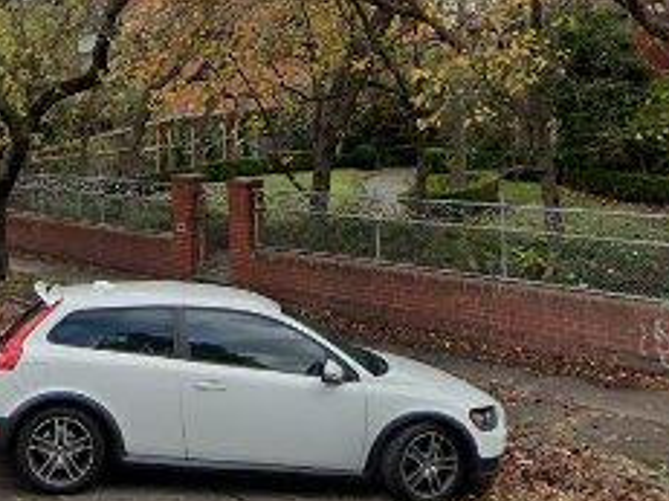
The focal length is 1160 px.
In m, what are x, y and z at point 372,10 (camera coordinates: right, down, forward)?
(0.56, -3.64, 17.63)

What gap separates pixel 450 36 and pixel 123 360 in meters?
8.51

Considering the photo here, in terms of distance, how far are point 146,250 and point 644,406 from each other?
11.7m

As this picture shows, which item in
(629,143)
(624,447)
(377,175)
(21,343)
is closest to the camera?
(21,343)

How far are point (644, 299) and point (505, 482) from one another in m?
4.54

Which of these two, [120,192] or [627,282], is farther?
[120,192]

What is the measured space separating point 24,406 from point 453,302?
8.10 metres

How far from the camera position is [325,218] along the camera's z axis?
1728 cm

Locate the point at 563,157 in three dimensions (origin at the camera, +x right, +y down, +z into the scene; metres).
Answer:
(5.75, -2.43, 30.90)

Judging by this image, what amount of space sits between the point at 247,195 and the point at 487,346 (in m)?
5.46

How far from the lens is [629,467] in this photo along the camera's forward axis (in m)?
10.0

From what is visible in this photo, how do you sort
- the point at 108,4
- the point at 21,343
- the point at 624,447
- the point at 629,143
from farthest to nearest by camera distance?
the point at 629,143, the point at 108,4, the point at 624,447, the point at 21,343

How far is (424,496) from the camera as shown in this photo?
8.63 meters

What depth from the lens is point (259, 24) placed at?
17.8 m

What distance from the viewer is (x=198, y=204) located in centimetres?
2047

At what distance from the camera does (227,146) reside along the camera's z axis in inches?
1468

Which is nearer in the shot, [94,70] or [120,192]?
[94,70]

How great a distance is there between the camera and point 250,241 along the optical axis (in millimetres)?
18665

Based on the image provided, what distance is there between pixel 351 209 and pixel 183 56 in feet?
12.6

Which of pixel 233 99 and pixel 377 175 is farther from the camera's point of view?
pixel 377 175

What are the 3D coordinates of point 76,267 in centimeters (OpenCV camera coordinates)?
(-524, 37, 2336)

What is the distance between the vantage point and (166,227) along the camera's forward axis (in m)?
21.3

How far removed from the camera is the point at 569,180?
101 ft
